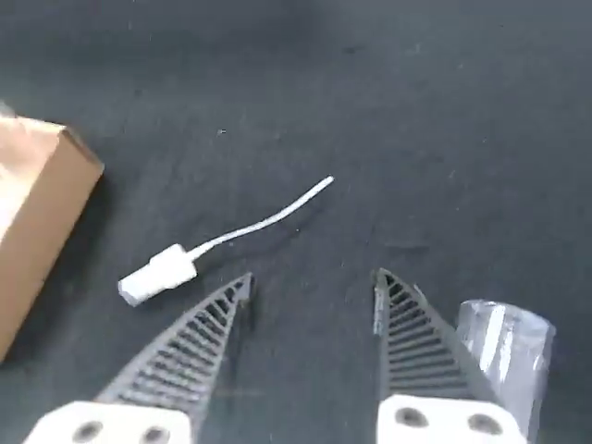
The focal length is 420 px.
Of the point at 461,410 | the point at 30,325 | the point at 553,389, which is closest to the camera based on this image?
the point at 461,410

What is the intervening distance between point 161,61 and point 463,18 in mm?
253

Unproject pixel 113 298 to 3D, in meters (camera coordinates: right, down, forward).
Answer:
(-0.117, 0.053, 0.279)

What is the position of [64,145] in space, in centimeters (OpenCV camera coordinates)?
(-15.4, -4.9, 28.8)

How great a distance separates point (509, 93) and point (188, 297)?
0.27 metres

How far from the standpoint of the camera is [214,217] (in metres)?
0.29

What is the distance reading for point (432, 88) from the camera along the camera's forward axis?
1.039 ft

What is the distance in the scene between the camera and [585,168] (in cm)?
27.9

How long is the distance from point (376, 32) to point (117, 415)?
0.34 meters

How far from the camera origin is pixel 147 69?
35.9 centimetres

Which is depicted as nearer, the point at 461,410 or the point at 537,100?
the point at 461,410

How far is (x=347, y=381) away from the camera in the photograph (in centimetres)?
24.1

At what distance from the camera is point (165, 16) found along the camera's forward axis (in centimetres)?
38.3

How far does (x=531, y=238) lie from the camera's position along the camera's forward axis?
264 millimetres

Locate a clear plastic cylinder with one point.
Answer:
(503, 355)

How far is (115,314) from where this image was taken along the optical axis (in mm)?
274

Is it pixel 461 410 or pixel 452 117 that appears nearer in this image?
pixel 461 410

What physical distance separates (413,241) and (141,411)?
0.721 ft
